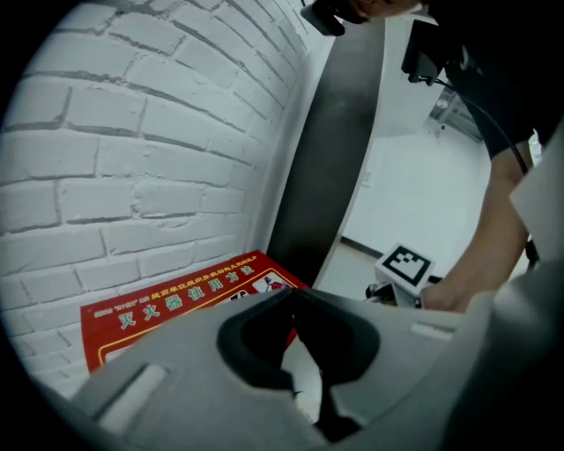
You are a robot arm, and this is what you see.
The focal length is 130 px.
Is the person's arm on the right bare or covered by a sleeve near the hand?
The forearm is bare.
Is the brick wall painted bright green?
No, it's white.
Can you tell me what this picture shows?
A wide-angle view past a gripper's dark fingers shows a white brick wall, a red sign with Chinese writing, a dark vertical panel, and a person in dark clothing holding a device with a black-and-white square marker.
For this photo, is point (392, 240) or the dark pillar at pixel (336, 133) closer to the camera? Tell me briefly.
Closer: the dark pillar at pixel (336, 133)
